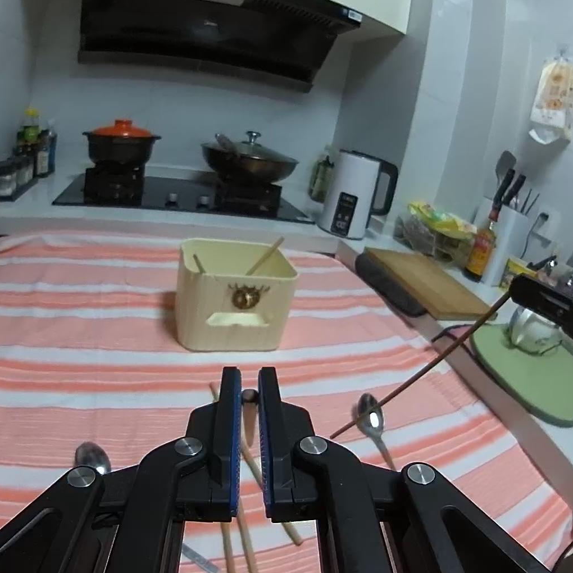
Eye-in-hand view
> The white kettle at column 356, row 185 is the destination. Which way should the cream utensil holder at column 225, row 309 be pushed: left or right?
Right.
> Judging by the image, which way, down or up, should the cream utensil holder at column 225, row 309 go to reach the white kettle?
Up.
> Is the measured width of the cream utensil holder at column 225, row 309 above 5 in? Reply YES or NO.
YES.
> The cream utensil holder at column 225, row 309 is fixed. To meet it, should the white kettle go farther from the camera or closer to the camera? Reply with one of those two words.
Closer.
